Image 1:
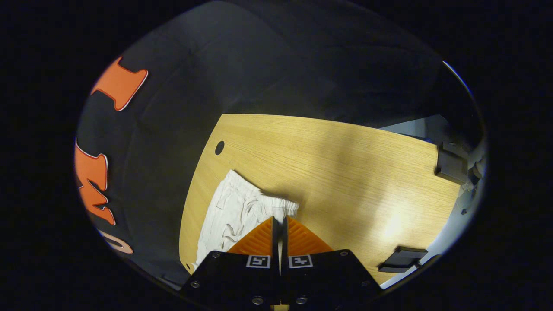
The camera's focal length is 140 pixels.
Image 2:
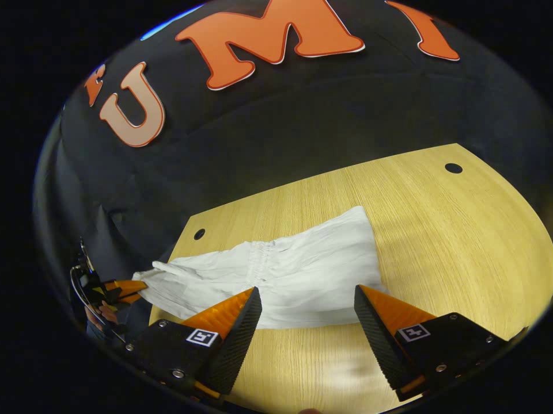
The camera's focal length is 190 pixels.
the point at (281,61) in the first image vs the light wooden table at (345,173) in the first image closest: light wooden table at (345,173) in the first image
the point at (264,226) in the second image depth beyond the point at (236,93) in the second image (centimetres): 14
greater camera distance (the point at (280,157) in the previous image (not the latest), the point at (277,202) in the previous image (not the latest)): point at (280,157) in the previous image (not the latest)
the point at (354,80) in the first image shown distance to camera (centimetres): 53
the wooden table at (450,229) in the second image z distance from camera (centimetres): 23
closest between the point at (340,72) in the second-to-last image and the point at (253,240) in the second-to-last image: point at (253,240) in the second-to-last image
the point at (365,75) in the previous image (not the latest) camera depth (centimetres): 47
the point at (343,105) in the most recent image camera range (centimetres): 34
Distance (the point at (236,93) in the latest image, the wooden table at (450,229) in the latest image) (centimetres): 55
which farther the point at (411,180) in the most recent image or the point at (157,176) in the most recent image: point at (157,176) in the most recent image
